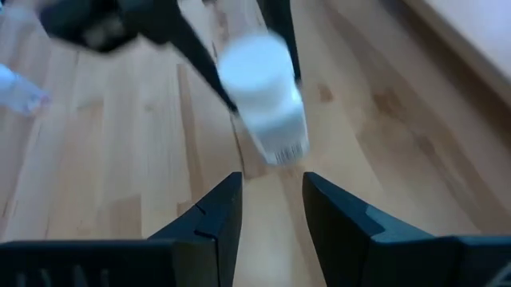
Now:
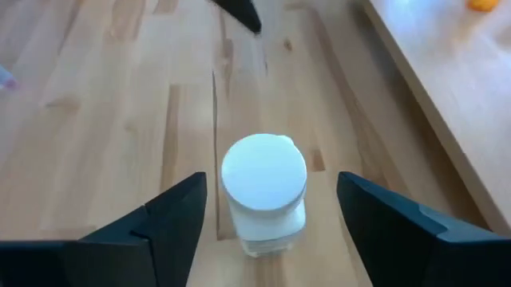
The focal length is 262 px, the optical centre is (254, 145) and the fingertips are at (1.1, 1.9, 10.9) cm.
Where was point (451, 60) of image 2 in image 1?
out of view
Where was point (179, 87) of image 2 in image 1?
[184, 65]
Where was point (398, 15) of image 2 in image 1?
out of view
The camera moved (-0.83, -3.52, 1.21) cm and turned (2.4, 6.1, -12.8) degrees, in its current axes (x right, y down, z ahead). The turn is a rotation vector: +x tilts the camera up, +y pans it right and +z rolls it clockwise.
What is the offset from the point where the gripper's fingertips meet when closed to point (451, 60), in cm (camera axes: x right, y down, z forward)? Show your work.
Same point in image 1: out of view, so can't triangulate
Depth ≈ 19.8 cm
Right of the camera ≈ 15.1 cm
Down from the camera ≈ -6.5 cm
From the fingertips = (right, down, depth) - fingertips = (15.1, -6.5, 19.8) - (1.1, 1.9, 10.9) = (14.0, -8.4, 8.9) cm
Between the fingers? no
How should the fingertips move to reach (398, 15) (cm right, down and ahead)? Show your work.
Same point in image 1: out of view, so can't triangulate
Depth ≈ 23.2 cm
Right of the camera ≈ 13.0 cm
Down from the camera ≈ -11.7 cm
From the fingertips = (right, down, depth) - fingertips = (13.0, -11.7, 23.2) - (1.1, 1.9, 10.9) = (11.9, -13.6, 12.3) cm
Between the fingers? no
